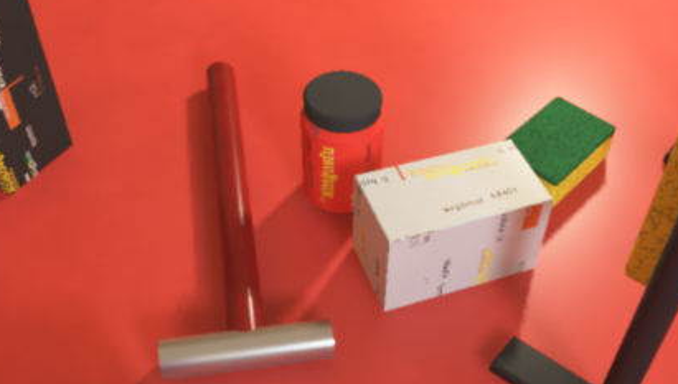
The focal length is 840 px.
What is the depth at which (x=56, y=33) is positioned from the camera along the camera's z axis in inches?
32.17

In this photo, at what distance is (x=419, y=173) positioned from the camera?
58.3 centimetres

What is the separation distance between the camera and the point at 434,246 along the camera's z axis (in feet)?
1.826

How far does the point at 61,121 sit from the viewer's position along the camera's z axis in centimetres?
68.8

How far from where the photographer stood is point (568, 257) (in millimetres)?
626

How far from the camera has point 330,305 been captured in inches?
23.38

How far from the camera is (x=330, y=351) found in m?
0.547
